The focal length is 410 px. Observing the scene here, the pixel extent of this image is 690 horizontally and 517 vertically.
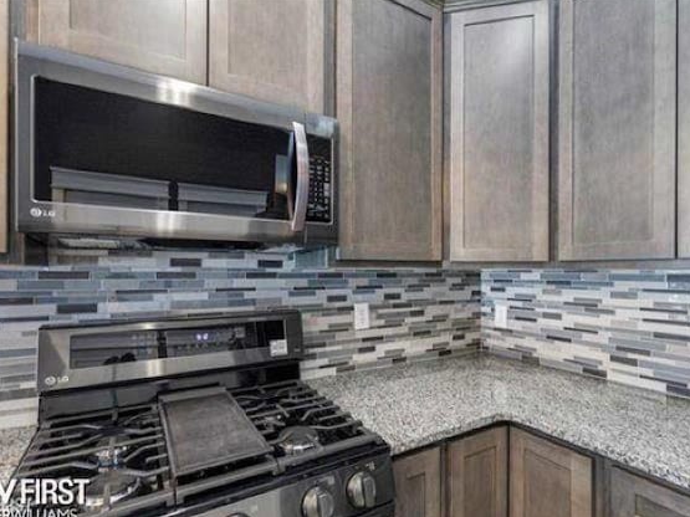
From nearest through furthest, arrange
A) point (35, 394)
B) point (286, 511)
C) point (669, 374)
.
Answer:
point (286, 511), point (35, 394), point (669, 374)

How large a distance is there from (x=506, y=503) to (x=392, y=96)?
4.59 feet

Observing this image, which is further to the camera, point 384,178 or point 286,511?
point 384,178

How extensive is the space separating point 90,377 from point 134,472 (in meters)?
0.46

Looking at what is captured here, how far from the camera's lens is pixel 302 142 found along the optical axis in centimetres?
114

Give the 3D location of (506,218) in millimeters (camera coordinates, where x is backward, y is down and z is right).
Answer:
(-1477, -149, 595)

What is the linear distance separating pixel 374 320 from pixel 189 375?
2.59 ft

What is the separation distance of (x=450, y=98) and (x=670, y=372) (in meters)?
1.26

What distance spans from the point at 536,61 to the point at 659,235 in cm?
74

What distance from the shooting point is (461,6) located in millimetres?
1519

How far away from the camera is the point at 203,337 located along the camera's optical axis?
1.34 m

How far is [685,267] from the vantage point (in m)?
1.09

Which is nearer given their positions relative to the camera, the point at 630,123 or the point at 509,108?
the point at 630,123

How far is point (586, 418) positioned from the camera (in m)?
1.20

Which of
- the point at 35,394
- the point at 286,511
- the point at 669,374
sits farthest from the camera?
the point at 669,374

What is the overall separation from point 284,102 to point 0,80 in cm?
64

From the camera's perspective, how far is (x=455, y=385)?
1.53m

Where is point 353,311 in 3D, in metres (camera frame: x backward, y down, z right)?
(-1.72, 0.22, 0.04)

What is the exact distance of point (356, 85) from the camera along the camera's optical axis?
4.42ft

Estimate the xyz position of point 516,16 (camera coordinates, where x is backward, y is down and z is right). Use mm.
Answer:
(-1461, -881, 625)

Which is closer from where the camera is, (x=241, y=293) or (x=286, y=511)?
(x=286, y=511)

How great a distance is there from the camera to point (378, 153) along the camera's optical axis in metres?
1.39

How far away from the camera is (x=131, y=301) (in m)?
1.30
